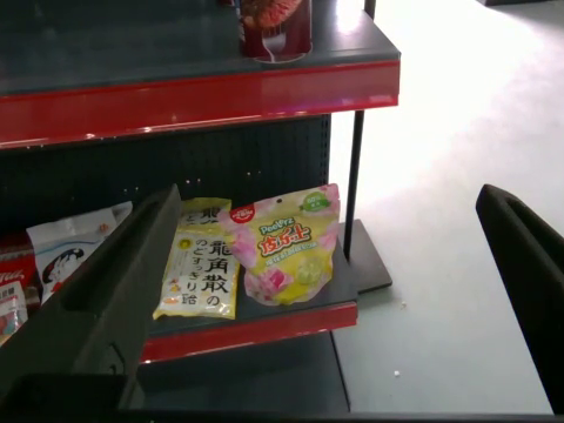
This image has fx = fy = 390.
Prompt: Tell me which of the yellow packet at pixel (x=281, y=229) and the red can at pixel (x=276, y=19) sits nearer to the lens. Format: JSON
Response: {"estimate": "red can"}

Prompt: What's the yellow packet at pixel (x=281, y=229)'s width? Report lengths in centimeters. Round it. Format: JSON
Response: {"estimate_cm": 15}

